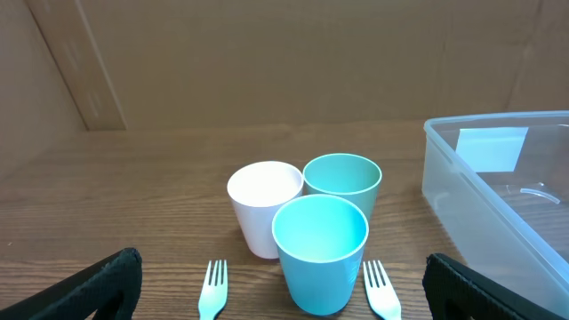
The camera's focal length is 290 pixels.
In camera coordinates, the teal fork at pixel (214,289) has a depth of 10.8 in.
To center on the teal fork at pixel (214,289), the arm must translate left.
